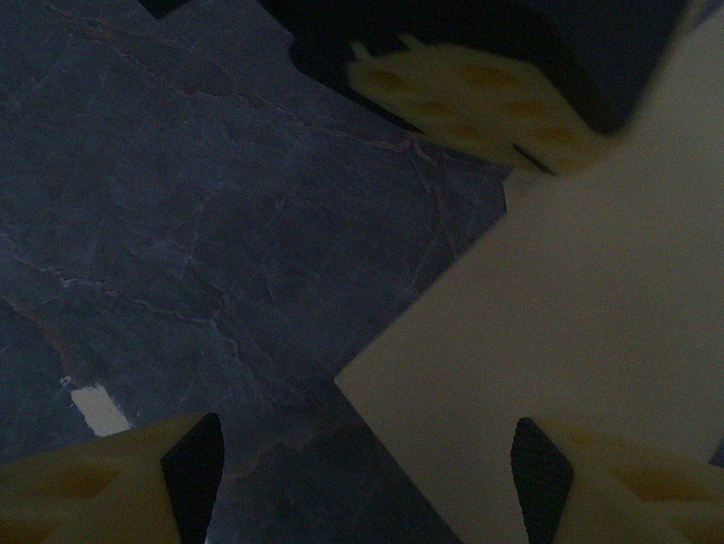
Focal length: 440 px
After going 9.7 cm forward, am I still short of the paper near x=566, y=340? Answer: no
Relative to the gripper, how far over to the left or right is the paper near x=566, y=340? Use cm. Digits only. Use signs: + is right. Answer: 5.9
